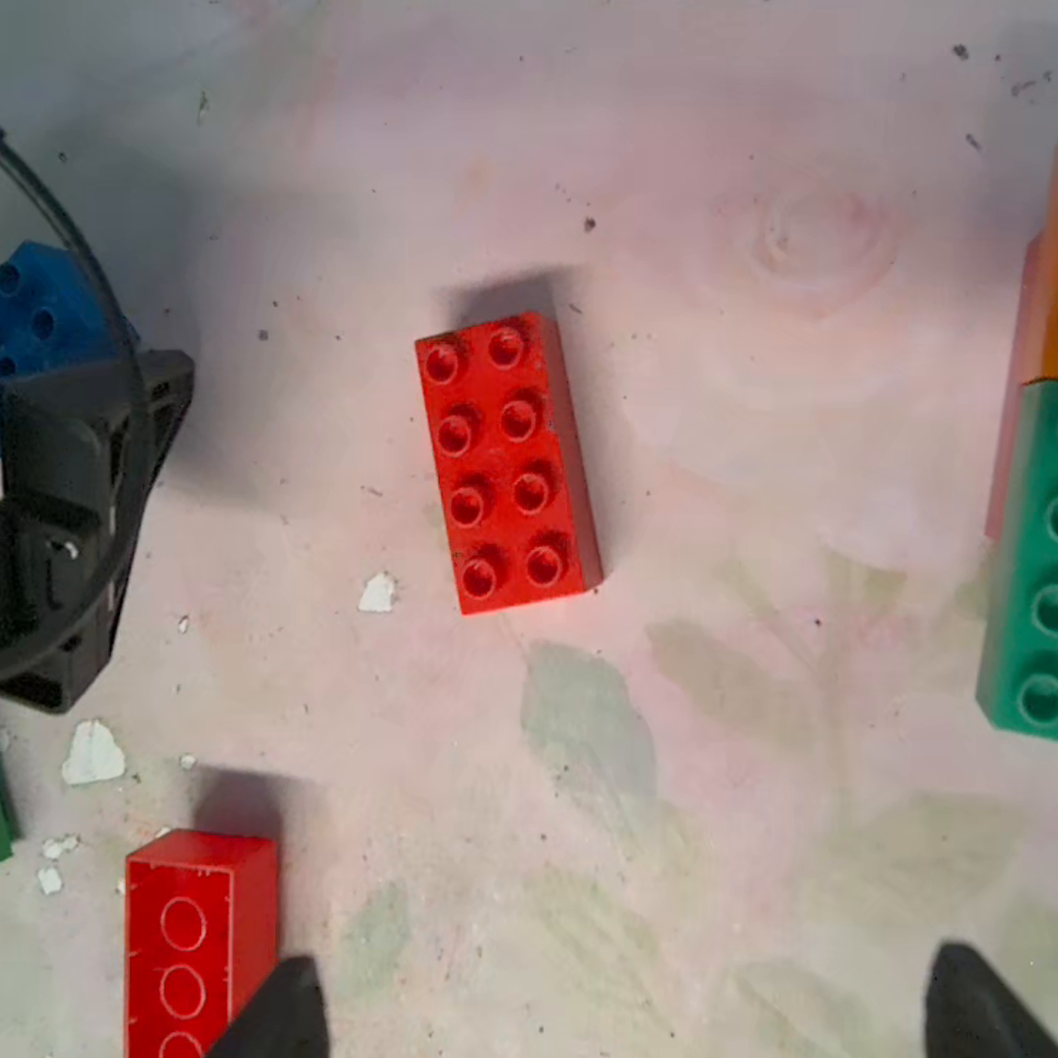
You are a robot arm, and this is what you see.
gripper opening for the red lego brick at (489,377): 1.4 inches
range to the blue brick at (32,329): 10.1 inches
measured depth of the red lego brick at (489,377): 9.1 inches
